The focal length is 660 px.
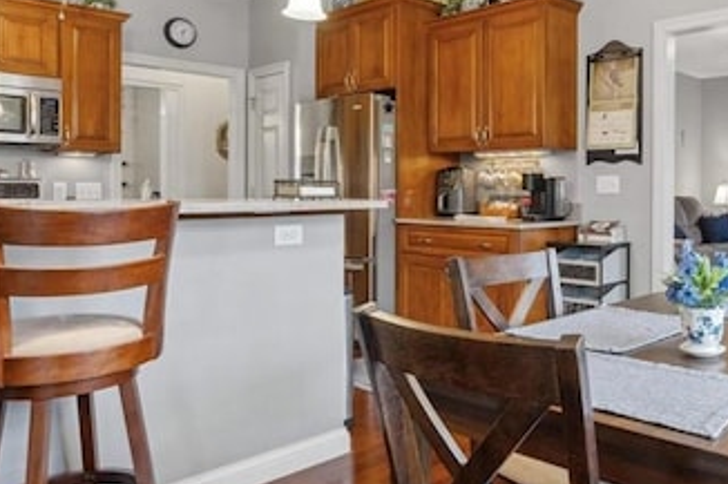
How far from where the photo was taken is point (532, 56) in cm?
389

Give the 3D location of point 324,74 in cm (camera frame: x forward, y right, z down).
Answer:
(517, -27, -131)

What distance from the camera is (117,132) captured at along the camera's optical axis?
4827mm

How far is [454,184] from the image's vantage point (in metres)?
4.85

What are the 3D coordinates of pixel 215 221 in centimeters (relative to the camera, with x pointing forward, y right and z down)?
(251, -51, -8)

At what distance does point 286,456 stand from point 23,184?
2890mm

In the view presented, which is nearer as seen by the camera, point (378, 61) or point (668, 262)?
point (668, 262)

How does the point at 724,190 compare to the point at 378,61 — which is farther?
the point at 724,190

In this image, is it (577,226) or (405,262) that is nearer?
(577,226)

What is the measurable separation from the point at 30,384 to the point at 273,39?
4378 millimetres

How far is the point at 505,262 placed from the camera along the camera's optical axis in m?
1.91

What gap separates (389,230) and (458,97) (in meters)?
1.09

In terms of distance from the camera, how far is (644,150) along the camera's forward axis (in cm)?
364

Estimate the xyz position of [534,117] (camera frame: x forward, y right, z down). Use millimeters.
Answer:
(3915, 1070, -780)

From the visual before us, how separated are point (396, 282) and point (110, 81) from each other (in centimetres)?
238

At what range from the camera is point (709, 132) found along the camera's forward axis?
8.18m

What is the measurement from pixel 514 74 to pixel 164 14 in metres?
2.89

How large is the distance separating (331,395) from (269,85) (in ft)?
11.6

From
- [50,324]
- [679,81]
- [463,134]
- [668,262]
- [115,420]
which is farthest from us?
[679,81]

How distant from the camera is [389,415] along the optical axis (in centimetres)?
107

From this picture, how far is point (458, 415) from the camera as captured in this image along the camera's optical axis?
121 cm

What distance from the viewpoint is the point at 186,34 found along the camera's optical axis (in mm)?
5474

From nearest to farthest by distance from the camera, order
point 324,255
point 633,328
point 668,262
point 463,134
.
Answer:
point 633,328, point 324,255, point 668,262, point 463,134
